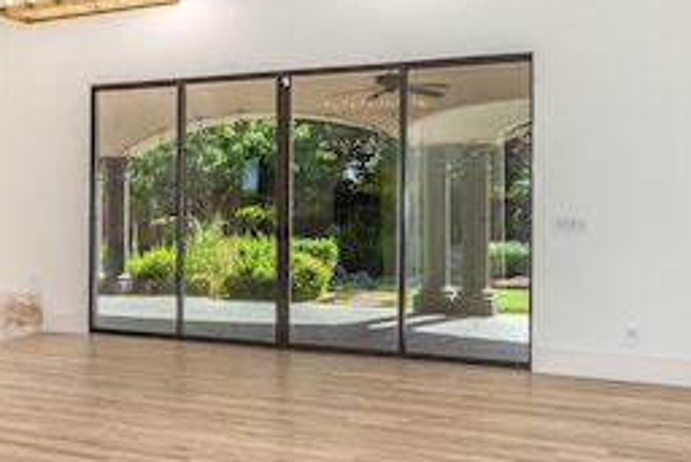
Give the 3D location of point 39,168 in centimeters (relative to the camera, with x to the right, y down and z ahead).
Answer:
(-309, -62, 891)

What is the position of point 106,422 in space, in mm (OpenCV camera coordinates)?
(-1382, 1114, 5218)

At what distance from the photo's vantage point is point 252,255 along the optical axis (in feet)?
27.7

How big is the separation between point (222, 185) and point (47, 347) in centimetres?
219

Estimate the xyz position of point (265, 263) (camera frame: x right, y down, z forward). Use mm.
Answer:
(-743, 290, 8394)

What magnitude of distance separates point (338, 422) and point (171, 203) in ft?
12.6

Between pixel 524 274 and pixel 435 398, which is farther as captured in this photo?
pixel 524 274

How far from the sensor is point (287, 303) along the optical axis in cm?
828

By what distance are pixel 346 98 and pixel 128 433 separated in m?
4.00

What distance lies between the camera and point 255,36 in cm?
830

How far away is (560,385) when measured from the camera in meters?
7.02

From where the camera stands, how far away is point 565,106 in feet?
24.8

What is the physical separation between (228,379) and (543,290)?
2.57 metres

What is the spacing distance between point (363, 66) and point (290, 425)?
367cm

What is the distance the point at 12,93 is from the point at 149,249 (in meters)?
2.21

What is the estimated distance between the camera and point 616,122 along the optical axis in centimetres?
742

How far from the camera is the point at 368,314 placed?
8054 millimetres

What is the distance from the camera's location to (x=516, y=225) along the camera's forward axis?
7.71 meters

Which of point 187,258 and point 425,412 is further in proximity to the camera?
point 187,258

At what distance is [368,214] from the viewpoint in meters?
8.06
